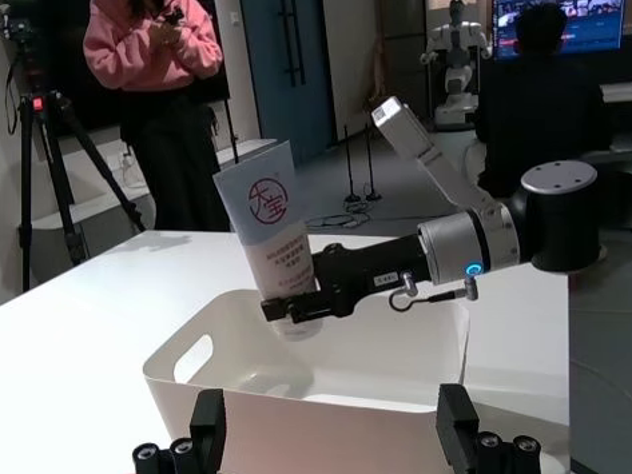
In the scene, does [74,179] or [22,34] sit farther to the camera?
[74,179]

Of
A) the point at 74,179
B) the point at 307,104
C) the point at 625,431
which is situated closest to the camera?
the point at 625,431

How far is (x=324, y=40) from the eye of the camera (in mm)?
4793

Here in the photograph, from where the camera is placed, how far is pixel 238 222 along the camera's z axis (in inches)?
16.94

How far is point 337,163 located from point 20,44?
368.6 cm

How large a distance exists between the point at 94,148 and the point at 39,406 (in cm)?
81.3

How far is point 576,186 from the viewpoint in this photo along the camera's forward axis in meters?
0.420

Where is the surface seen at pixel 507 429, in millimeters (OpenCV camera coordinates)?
(196, 198, 531)

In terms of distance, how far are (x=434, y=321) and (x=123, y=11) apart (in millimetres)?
1432

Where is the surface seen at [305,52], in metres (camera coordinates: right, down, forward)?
(-0.092, -1.565, 4.543)

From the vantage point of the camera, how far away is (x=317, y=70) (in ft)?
15.578

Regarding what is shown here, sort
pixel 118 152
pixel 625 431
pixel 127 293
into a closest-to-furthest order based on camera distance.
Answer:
pixel 127 293
pixel 625 431
pixel 118 152

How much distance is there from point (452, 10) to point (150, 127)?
3.282 metres

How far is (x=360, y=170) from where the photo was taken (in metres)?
4.374

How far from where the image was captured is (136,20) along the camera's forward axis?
1584 millimetres

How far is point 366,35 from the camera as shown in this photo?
18.072 ft

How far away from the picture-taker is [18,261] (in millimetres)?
2470

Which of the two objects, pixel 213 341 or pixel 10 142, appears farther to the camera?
pixel 10 142

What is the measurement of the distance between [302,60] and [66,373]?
13.661ft

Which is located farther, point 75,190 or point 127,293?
point 75,190

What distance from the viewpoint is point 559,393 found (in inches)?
22.63

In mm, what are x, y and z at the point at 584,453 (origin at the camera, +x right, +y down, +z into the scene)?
(716, 577, 1374)

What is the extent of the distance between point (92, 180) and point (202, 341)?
7.424ft
